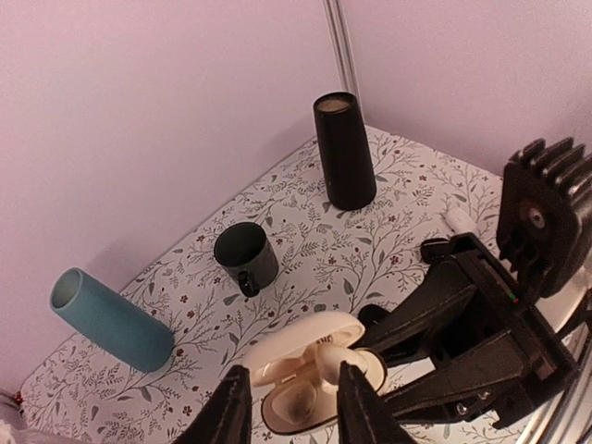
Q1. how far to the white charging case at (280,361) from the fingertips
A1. 1.9 cm.

